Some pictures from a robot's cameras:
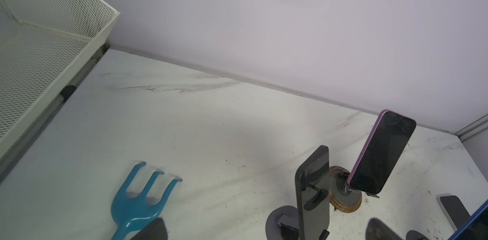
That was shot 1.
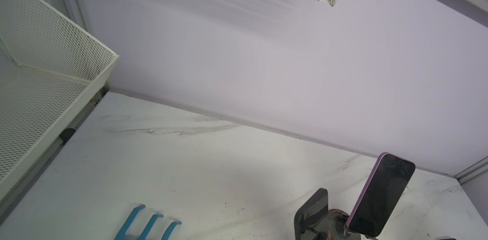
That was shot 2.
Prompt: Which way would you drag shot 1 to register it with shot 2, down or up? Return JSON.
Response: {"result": "down"}

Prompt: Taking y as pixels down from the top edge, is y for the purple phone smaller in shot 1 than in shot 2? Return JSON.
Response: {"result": "yes"}

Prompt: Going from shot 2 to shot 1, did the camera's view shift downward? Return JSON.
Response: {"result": "yes"}

